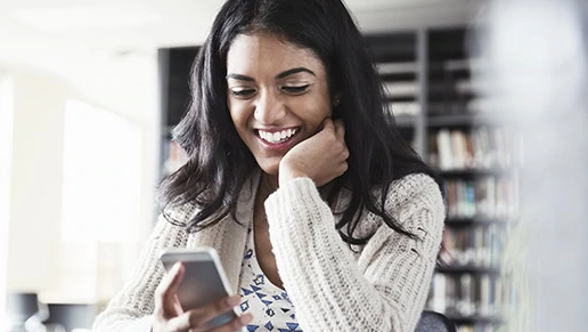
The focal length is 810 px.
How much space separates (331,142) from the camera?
4.26 feet

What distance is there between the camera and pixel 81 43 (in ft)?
21.2

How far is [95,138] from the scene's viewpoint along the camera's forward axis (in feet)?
28.1

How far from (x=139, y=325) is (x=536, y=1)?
0.63 metres

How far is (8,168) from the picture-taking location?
22.9 ft

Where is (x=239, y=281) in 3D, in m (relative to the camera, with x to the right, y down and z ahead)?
(-0.09, 0.19, 1.35)

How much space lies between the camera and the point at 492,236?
4791 mm

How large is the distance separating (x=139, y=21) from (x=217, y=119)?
469cm

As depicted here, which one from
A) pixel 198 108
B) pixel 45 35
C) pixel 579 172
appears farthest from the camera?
pixel 45 35

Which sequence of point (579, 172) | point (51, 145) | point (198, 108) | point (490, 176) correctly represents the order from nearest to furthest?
point (579, 172)
point (198, 108)
point (490, 176)
point (51, 145)

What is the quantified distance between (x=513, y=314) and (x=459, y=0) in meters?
3.00

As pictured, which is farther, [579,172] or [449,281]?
[449,281]

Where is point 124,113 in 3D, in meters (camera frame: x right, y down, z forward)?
(-1.91, -0.59, 9.06)

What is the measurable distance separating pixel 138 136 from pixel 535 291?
360 inches

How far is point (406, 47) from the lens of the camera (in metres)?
5.31

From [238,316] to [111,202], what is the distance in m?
8.11

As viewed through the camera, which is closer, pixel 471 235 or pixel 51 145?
pixel 471 235

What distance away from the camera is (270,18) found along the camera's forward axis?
1312 mm

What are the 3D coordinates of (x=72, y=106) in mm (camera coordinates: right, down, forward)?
(-2214, -592, 8022)

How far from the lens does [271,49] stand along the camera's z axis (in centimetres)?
129

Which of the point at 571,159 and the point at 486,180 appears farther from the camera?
the point at 486,180

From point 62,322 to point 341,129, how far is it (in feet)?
17.0

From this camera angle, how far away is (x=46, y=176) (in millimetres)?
7513
